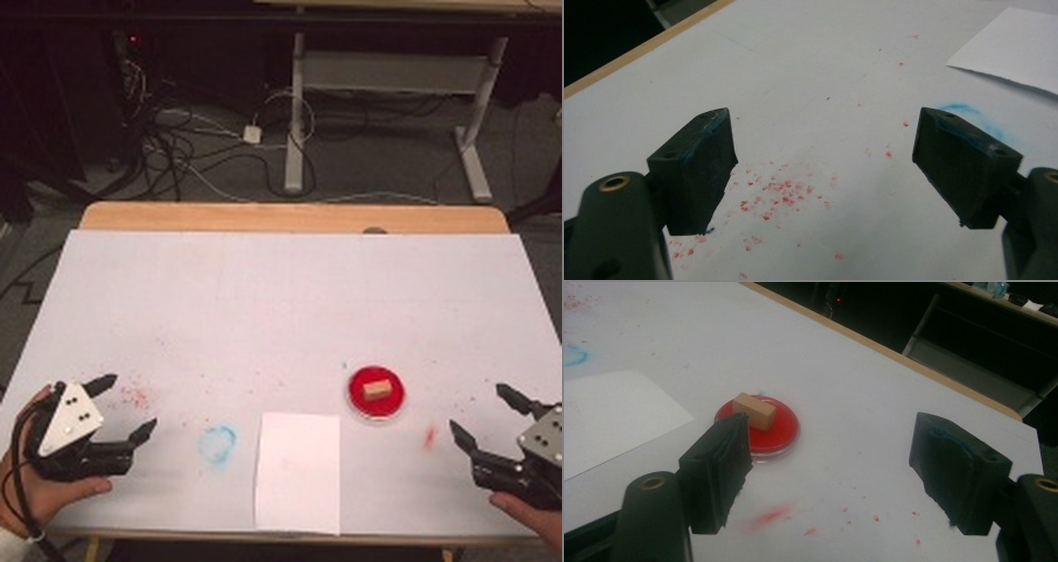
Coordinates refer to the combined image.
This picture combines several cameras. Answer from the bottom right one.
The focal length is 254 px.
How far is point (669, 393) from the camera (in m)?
0.259
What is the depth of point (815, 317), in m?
0.571
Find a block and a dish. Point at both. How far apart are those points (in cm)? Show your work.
Block: pixel (754, 410), depth: about 21.5 cm
Dish: pixel (780, 432), depth: about 23.5 cm
Difference in the image plane: about 2.7 cm
Depth difference = 23.5 - 21.5 = 2.0 cm
Distance = sqrt(difference in the image plane^2 + depth difference^2) = sqrt(2.7^2 + 2.0^2) = 3.4 cm
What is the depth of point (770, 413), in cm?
21.7
